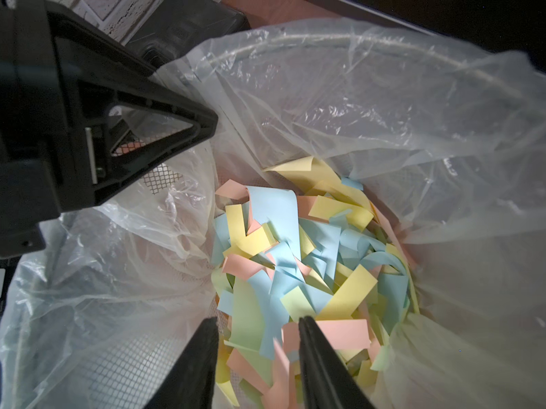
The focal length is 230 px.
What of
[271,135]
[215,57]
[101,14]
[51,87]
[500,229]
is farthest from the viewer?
[101,14]

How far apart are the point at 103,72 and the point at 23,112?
30 mm

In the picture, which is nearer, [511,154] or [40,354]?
[511,154]

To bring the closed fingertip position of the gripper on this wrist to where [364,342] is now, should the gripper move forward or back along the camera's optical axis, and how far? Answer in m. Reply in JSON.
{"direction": "forward", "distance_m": 0.065}

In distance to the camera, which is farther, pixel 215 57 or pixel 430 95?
pixel 215 57

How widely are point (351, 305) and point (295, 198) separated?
3.60 inches

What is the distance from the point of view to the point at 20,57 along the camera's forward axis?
6.8 centimetres

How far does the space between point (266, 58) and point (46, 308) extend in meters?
0.16

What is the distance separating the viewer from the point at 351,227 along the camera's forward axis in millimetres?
215

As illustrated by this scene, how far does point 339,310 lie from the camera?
18.3cm

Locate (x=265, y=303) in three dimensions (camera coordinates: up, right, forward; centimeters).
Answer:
(-7.9, -0.7, 19.8)

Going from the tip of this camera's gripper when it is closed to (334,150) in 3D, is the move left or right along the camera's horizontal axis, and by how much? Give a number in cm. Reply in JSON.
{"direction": "right", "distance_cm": 4.1}

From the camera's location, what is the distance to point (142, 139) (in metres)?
0.13

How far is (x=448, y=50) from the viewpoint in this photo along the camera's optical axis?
3.21 inches

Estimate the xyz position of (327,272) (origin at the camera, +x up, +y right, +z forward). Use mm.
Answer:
(-56, 47, 205)

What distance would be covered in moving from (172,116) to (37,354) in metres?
0.13

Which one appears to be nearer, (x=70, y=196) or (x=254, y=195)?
(x=70, y=196)

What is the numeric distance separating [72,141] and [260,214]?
14.9 centimetres

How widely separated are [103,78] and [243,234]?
0.507ft

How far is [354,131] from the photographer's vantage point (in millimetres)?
120

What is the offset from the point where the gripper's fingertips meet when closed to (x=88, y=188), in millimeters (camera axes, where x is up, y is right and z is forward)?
(56, -80, 5)

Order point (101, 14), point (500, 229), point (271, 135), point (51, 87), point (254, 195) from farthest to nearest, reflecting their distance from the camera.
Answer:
point (101, 14), point (254, 195), point (271, 135), point (500, 229), point (51, 87)

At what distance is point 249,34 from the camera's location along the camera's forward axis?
4.33 inches

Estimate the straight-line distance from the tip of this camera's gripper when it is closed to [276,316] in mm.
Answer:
105

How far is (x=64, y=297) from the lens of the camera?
0.381 ft

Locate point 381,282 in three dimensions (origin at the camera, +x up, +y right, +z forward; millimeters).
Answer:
(-62, 91, 201)

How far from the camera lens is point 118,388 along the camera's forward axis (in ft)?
0.41
